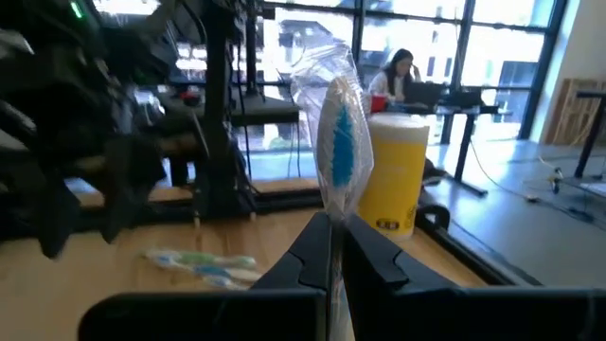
Q1. If you stretched a string from the wrapped blue brush at column 339, row 142 straight to the surface at column 128, row 183, how long would it be (metres)? Reply in plain English.
A1. roughly 0.210 metres

Q2. Compared to the wrapped blue brush at column 339, row 142, how much farther from the lens is the yellow cylinder at column 398, row 170 (metres)? Reply in plain English.
A2. 0.412 metres behind.

Q3. I need to know which is nearer the camera, the surface at column 586, row 202 or the surface at column 138, row 264. Reply in plain English.
A3. The nearer one is the surface at column 138, row 264.

Q4. What depth does the camera see the surface at column 379, row 19 at (metres)? Reply in plain English.
A4. Around 3.410 metres.

Q5. What is the depth value of the surface at column 171, row 133 (metres)? Reply in plain English.
A5. 0.271 metres.

Q6. How much farther from the viewer is the surface at column 520, row 171 than the surface at column 128, row 183 (metres)? Reply in plain English.
A6. By about 3.201 metres.

